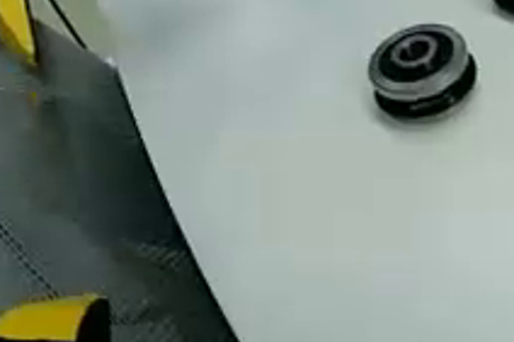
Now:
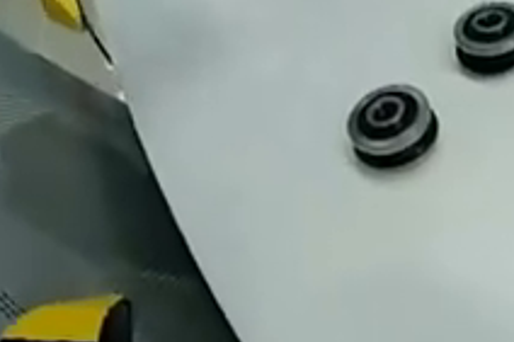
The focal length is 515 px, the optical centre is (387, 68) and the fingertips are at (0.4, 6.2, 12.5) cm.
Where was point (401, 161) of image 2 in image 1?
[429, 110]
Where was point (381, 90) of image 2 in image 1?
[410, 30]
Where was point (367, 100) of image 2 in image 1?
[393, 39]
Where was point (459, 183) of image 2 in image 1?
[500, 132]
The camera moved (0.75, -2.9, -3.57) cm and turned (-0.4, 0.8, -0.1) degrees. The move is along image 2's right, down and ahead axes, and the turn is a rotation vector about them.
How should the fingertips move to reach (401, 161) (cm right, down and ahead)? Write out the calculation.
Same point in image 1: (429, 110)
Lens distortion: small
Without the rotation = (429, 110) rotated by (0.4, -0.8, 0.1) degrees = (422, 106)
Parallax in y = 106 − 161 = -55 px
Pixels from centre = 106 − 68 = 38 px
Depth = (focal length × move down − pixels from centre × move ahead) ÷ parallax = (515 × (-2.9) − 38 × (-3.57)) ÷ (-55) = (-1493.5 − (-135.66)) ÷ (-55) = -1357.84 ÷ (-55) = 24.7 cm
Right of the camera = (x − centre x) × depth ÷ focal length = (401 − 387) × 24.7 ÷ 515 = 0.7 cm
Down from the camera = (y − centre y) × depth ÷ focal length = (161 − 68) × 24.7 ÷ 515 = 4.5 cm
Offset = (right, down, depth) − fingertips = (0.7, 4.5, 24.7) − (0.4, 6.2, 12.5) = (0.3, -1.7, 12.2) cm
If I closed now, would that point be between the fingertips? no
